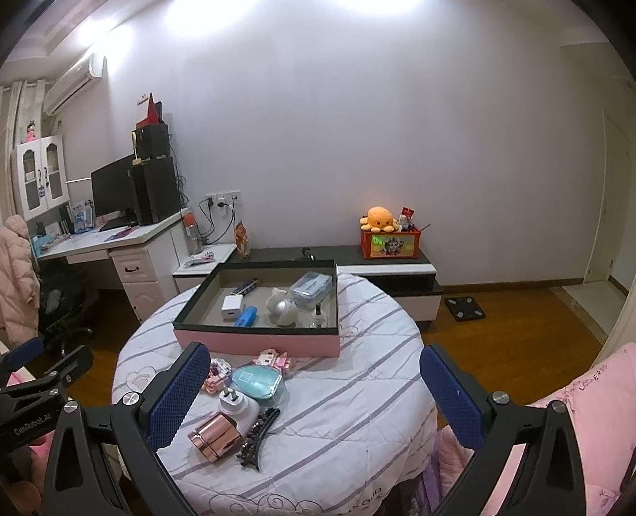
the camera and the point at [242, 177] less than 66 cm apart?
No
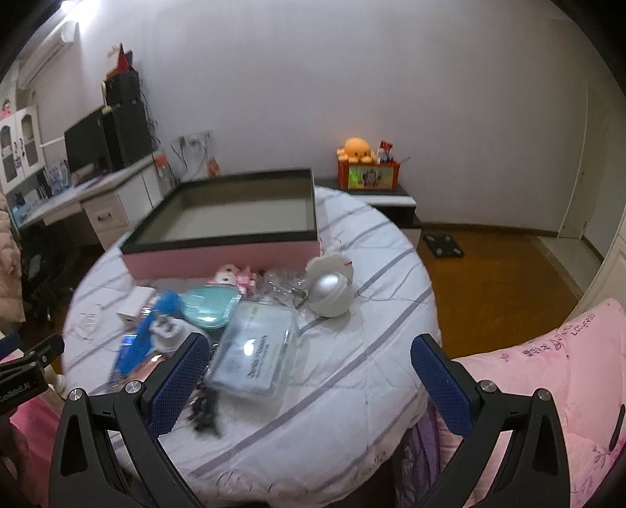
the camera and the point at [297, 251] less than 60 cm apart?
Yes
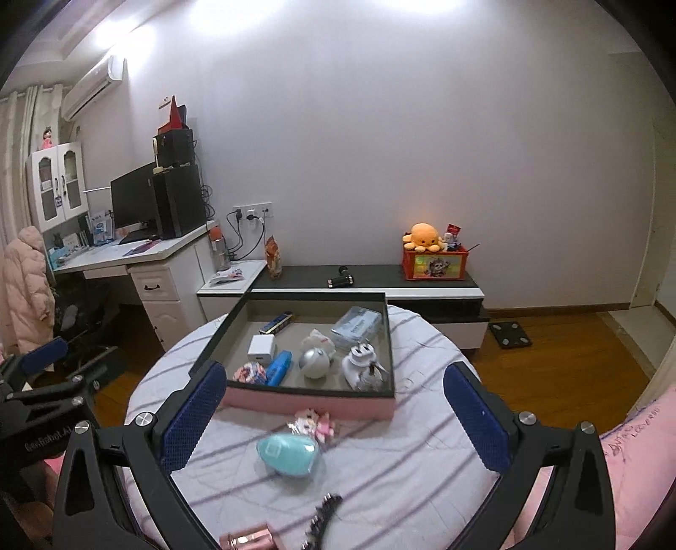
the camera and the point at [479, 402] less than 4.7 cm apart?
No
